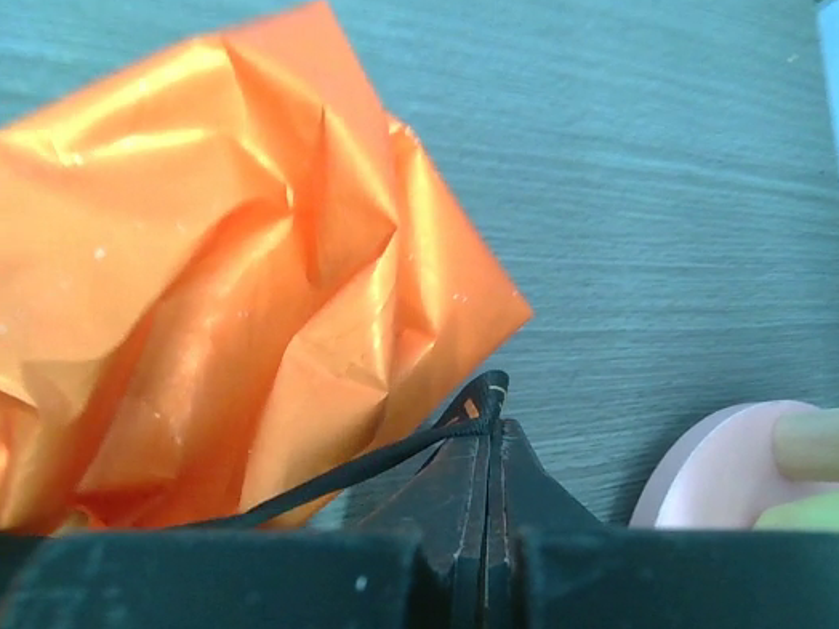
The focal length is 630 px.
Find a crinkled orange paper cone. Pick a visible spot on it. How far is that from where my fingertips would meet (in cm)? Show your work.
Where the fingertips would meet: pixel (488, 435), depth ≈ 14.9 cm
Crinkled orange paper cone: pixel (244, 284), depth ≈ 13.6 cm
Forward = object depth - fingertip depth = 13.6 - 14.9 = -1.3 cm
Right of the fingertips ≈ -5.3 cm
Down from the fingertips ≈ -3.4 cm
Total distance = sqrt(forward^2 + right^2 + down^2) = sqrt((-1.3)^2 + (-5.3)^2 + (-3.4)^2) = 6.4 cm
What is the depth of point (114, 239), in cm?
12.3
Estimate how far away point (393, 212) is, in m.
0.148
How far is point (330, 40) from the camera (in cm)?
15.4
